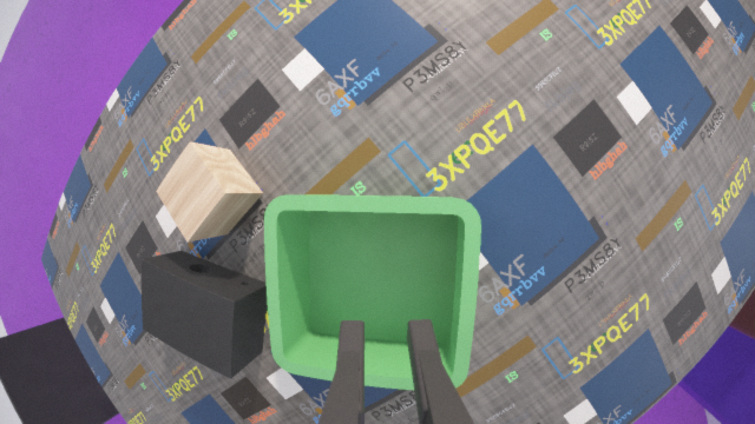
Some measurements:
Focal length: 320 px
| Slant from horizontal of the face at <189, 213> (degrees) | 0 |
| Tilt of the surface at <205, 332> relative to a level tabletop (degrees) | 0 |
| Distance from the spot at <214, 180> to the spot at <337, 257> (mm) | 90 |
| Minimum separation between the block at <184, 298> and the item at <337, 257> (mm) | 25 |
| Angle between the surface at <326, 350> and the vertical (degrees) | 0 |
